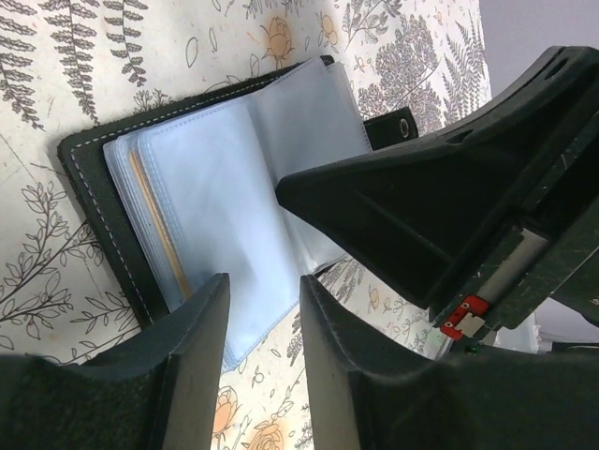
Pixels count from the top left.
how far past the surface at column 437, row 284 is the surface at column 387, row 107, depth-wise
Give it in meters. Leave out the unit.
0.122
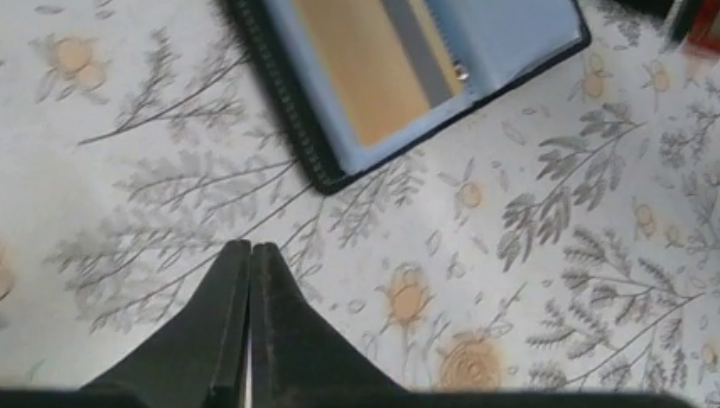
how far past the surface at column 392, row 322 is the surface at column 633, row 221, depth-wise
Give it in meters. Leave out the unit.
0.078
